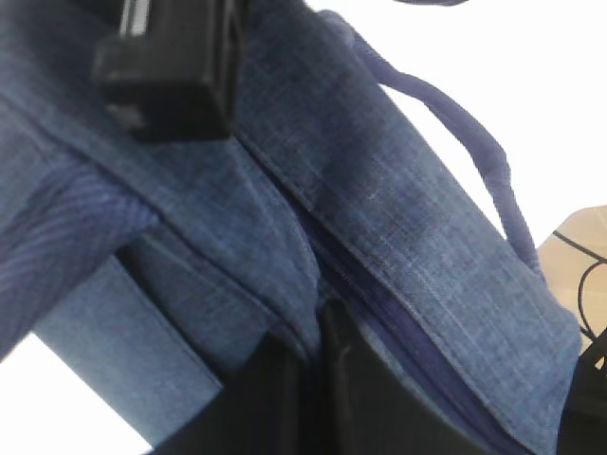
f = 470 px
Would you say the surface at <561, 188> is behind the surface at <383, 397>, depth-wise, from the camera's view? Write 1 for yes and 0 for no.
1
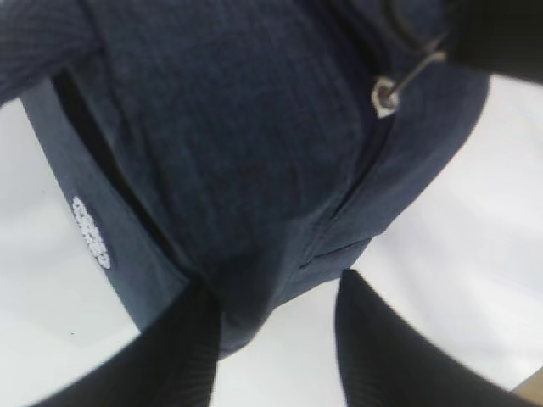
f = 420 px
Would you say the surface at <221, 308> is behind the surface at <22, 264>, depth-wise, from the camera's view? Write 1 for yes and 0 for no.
0
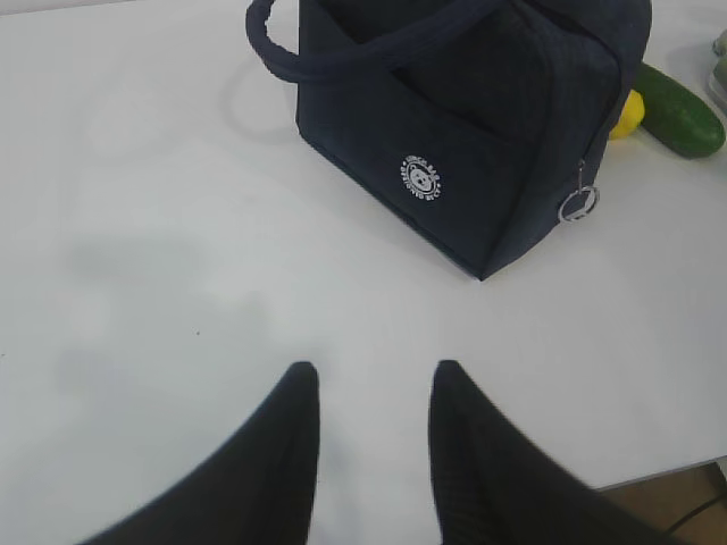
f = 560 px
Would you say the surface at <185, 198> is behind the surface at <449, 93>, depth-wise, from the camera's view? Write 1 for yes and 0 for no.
1
